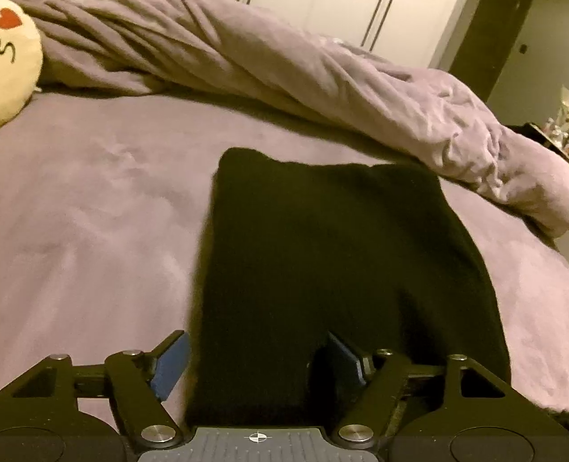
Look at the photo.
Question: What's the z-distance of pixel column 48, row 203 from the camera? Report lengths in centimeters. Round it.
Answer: 27 cm

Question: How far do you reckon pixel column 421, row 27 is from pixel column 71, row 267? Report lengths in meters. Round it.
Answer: 2.26 m

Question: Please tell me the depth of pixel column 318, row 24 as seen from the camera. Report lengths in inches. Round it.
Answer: 69 in

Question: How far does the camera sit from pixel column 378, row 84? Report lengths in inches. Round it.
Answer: 21 in

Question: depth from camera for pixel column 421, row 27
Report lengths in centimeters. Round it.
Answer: 172 cm

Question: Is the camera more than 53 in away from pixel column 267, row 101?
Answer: no

